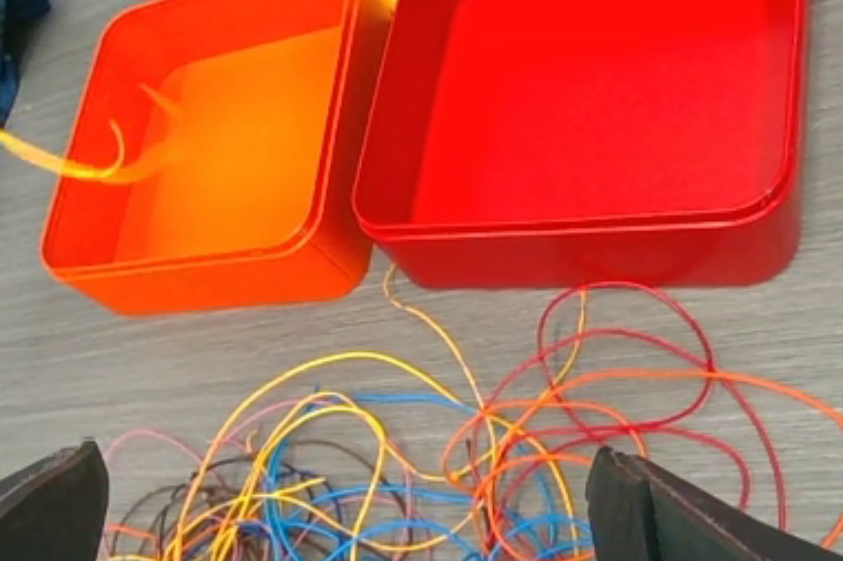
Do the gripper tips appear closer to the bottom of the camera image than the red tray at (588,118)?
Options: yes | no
yes

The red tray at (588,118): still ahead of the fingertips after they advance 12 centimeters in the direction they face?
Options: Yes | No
Yes

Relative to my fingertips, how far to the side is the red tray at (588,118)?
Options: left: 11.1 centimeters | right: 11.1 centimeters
right: 11.1 centimeters

